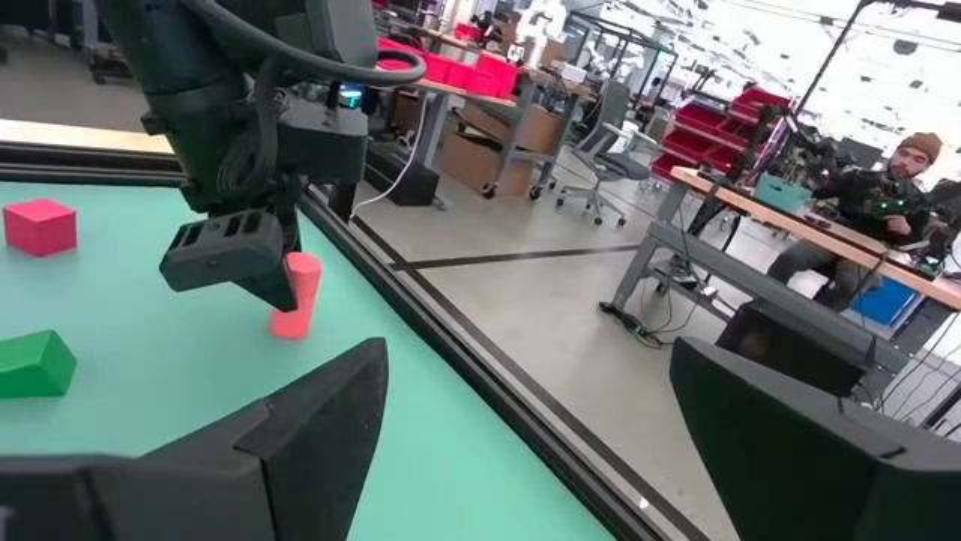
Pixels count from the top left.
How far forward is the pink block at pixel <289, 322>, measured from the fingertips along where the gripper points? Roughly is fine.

22 cm.

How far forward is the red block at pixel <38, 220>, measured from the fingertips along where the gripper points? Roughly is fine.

22 cm.

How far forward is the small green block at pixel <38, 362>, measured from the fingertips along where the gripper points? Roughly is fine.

12 cm.

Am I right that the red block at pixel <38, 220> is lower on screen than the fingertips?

No.

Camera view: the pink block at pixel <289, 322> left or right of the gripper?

Left.

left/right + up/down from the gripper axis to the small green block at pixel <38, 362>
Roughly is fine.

Left 24 cm, then down 7 cm.

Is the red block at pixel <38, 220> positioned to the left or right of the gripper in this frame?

Left.

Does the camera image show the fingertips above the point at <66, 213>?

No.

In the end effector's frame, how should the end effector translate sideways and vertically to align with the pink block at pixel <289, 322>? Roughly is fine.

Left 15 cm, then down 10 cm.

